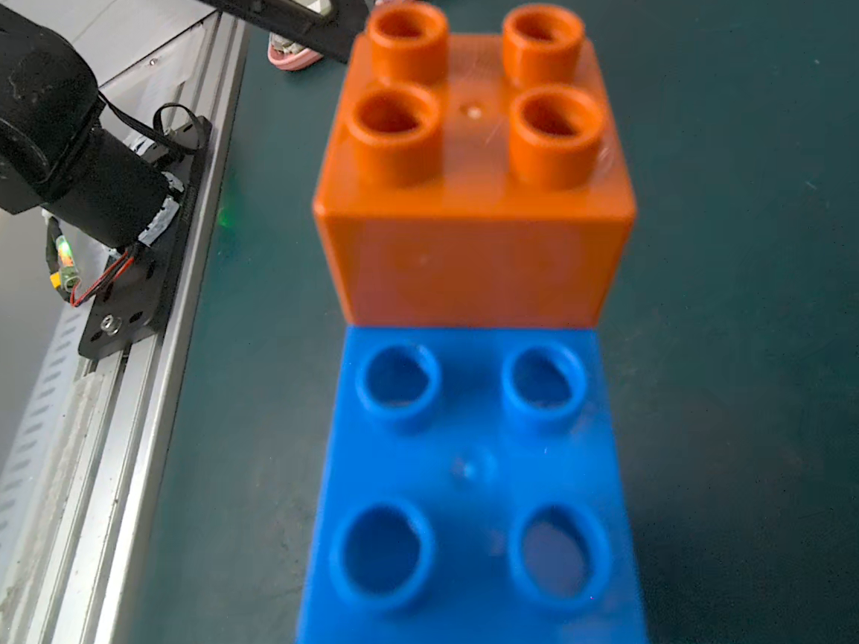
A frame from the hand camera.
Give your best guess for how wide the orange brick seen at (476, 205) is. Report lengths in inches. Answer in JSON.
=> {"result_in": 1.6}
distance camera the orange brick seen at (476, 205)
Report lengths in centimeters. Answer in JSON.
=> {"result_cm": 6.3}
